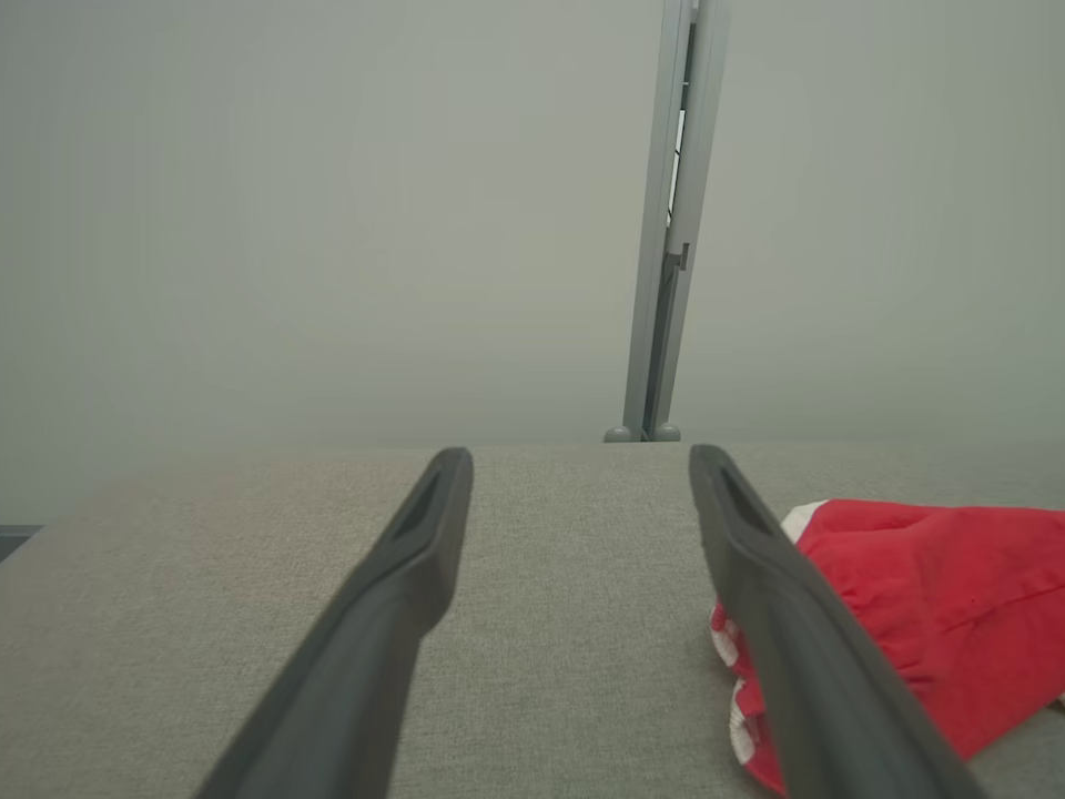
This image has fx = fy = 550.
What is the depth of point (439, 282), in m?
0.686
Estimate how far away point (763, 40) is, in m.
0.603
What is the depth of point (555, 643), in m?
0.281
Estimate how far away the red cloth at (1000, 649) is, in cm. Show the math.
Real span ~ 10.7 cm
Edges: (996, 737), (1007, 508)
Span in pixels = sqrt((1007 - 996)**2 + (737 - 508)**2) = 229 px
Distance from the camera = focal length * real span / span in pixels = 550 * 10.7 / 229 = 25.7 cm
